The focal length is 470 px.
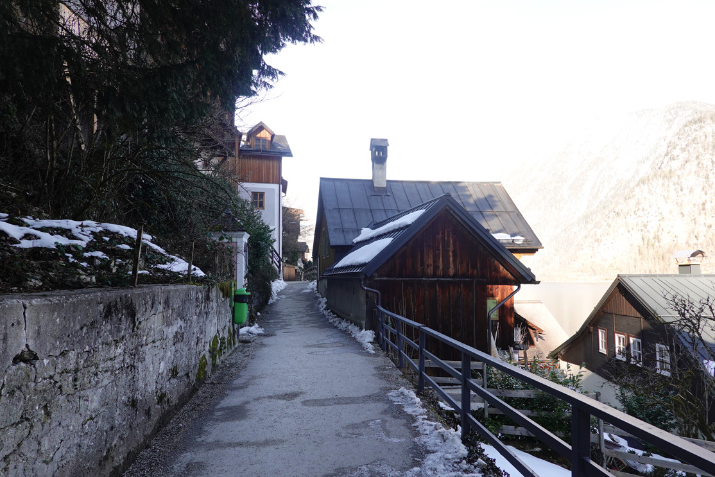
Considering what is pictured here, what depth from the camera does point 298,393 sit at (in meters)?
6.59

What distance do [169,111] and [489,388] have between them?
8.62 m

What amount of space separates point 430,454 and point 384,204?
1930cm

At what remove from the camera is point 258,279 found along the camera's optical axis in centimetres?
1845

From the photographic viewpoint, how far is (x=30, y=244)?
179 inches

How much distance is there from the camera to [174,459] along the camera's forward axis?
432 cm

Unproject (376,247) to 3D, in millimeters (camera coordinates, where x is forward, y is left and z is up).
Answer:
(13746, -561, -265)

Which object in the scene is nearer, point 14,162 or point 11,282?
point 11,282

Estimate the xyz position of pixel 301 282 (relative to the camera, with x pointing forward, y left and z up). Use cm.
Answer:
(4159, 492, -393)

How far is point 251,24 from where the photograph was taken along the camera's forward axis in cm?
512

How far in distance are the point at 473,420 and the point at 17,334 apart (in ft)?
11.9

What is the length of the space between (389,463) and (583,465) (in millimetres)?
2020

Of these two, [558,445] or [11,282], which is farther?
[11,282]

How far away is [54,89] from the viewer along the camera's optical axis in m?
4.61

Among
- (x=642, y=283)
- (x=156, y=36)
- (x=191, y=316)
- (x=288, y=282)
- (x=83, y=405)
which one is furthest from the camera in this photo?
(x=288, y=282)

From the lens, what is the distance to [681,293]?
17686 mm

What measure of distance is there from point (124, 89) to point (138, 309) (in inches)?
87.6

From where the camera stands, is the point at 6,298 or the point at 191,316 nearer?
the point at 6,298

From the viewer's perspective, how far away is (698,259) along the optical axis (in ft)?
79.7

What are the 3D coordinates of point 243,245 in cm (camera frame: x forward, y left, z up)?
(1334, 324, -20)

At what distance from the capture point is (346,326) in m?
14.3

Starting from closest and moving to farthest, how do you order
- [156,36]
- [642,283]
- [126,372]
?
[126,372]
[156,36]
[642,283]

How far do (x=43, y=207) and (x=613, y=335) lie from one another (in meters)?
21.7
